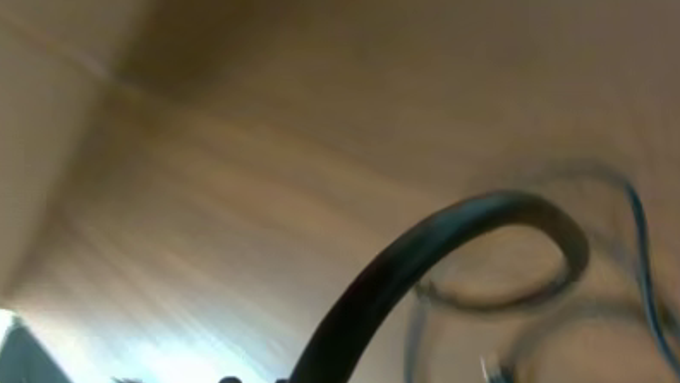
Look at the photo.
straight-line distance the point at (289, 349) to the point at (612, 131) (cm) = 31.8
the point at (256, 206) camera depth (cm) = 59.3
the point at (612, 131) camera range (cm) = 43.9
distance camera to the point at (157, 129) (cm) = 73.2
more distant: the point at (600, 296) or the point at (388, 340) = point at (388, 340)
